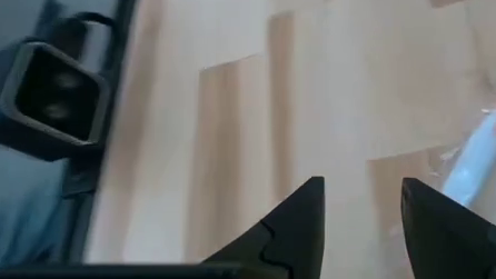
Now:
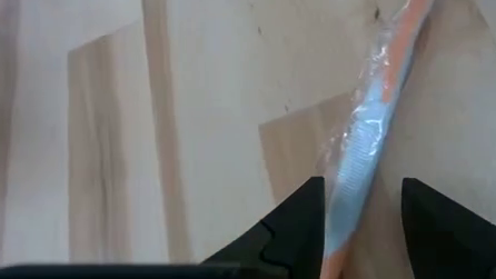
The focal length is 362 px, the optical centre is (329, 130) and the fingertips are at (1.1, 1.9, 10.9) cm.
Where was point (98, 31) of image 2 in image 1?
[226, 57]
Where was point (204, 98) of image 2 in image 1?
[318, 129]
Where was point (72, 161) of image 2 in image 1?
[194, 166]
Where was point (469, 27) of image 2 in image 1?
out of view
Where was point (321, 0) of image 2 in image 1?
[434, 60]
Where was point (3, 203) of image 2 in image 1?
[131, 197]
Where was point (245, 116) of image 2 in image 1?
[355, 150]
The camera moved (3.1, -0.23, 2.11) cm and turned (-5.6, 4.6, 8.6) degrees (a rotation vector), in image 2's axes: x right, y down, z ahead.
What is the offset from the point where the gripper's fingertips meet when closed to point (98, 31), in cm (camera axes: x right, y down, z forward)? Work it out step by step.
In image 1: (226, 57)
Lens distortion: small
Corrected for the turn = (226, 57) rotated by (5.6, -4.6, -8.6) degrees = (178, 36)
Parallax in x = 178 - 98 = 80 px
Pixels from centre = 178 - 329 = -151 px
Depth = (focal length * move right - pixels from centre * move ahead) / parallax = (362 * 3.1 - (-151) * 2.11) / 80 = (1122.2 - (-318.61)) / 80 = 1440.81 / 80 = 18.0 cm
Right of the camera = (x - centre x) * depth / focal length = (98 - 329) * 18.0 / 362 = -11.5 cm
Down from the camera = (y - centre y) * depth / focal length = (31 - 130) * 18.0 / 362 = -4.9 cm
From the fingertips = (right, down, depth) - fingertips = (-11.5, -4.9, 18.0) - (1.1, 1.9, 10.9) = (-12.6, -6.8, 7.1) cm
Between the fingers? no
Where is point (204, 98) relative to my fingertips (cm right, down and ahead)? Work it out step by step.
In image 1: (318, 129)
Lens distortion: small
Corrected for the turn = (318, 129) rotated by (5.6, -4.6, -8.6) degrees = (286, 97)
Parallax in x = 286 - 204 = 82 px
Pixels from centre = 286 - 329 = -43 px
Depth = (focal length * move right - pixels from centre * move ahead) / parallax = (362 * 3.1 - (-43) * 2.11) / 82 = (1122.2 - (-90.73)) / 82 = 1212.93 / 82 = 14.8 cm
Right of the camera = (x - centre x) * depth / focal length = (204 - 329) * 14.8 / 362 = -5.1 cm
Down from the camera = (y - centre y) * depth / focal length = (98 - 130) * 14.8 / 362 = -1.3 cm
From the fingertips = (right, down, depth) - fingertips = (-5.1, -1.3, 14.8) - (1.1, 1.9, 10.9) = (-6.2, -3.2, 3.9) cm
Between the fingers? no
